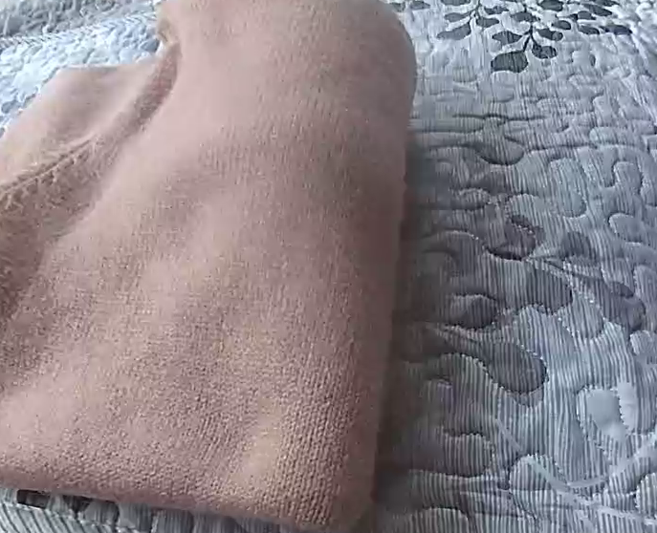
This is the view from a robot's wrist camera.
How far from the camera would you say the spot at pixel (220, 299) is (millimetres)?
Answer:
214 mm.
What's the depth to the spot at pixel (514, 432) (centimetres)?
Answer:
21.6 cm.
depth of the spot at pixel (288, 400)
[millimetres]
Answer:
193 mm.
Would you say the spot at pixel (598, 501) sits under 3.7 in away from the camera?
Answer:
No.
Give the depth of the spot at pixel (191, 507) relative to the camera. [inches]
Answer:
7.5 in.
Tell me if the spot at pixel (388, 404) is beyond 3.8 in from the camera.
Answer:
Yes.
